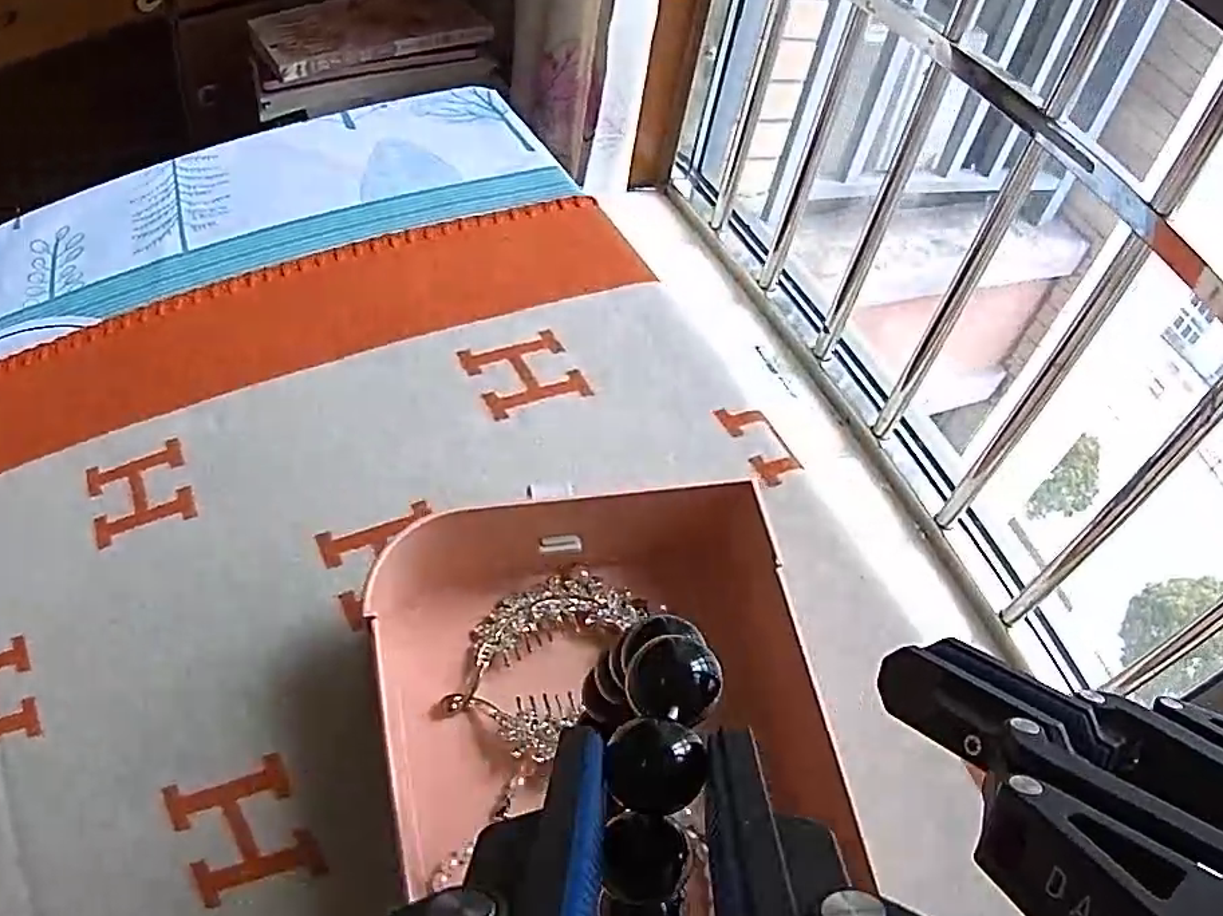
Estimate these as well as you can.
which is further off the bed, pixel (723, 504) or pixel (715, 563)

Pixel (723, 504)

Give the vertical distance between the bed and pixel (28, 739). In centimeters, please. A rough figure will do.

~0 centimeters

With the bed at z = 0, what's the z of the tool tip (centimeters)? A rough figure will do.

~14 centimeters

